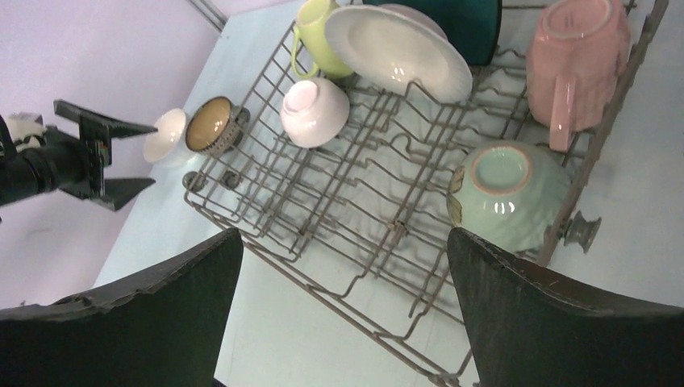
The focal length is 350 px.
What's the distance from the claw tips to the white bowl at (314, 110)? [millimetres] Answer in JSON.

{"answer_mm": 367}

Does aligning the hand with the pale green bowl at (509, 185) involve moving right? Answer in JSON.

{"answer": true}

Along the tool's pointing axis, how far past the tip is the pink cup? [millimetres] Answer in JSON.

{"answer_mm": 185}

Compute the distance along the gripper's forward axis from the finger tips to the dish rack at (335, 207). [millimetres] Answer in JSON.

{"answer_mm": 206}

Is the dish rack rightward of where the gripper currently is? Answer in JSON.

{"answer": false}

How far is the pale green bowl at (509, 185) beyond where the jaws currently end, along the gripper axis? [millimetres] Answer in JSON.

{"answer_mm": 117}

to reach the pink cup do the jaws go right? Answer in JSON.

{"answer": true}

